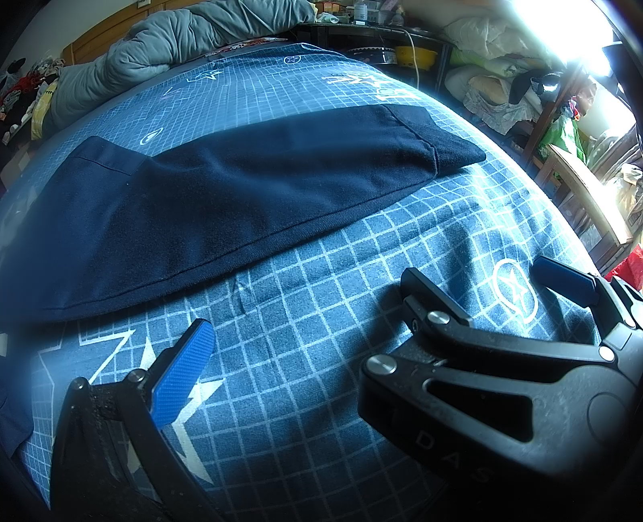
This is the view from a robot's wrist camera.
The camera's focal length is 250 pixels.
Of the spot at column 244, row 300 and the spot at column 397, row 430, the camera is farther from the spot at column 244, row 300.
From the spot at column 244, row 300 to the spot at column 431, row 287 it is 94 mm.
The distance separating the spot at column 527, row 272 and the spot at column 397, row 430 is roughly 161 mm.
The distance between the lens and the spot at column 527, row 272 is 138 mm.
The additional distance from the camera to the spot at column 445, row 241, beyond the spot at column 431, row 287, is 54 mm.
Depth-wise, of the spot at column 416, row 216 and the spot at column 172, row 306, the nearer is the spot at column 172, row 306.
